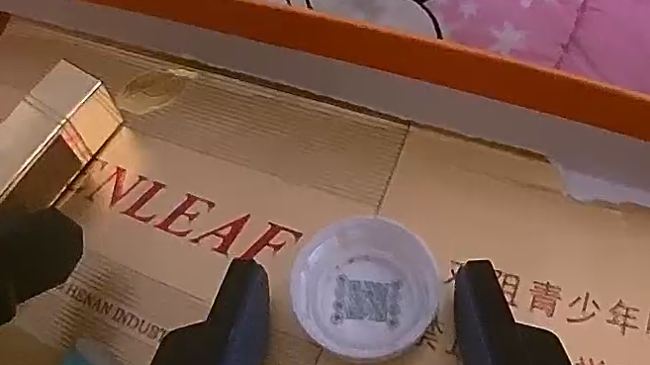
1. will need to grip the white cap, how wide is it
3 centimeters
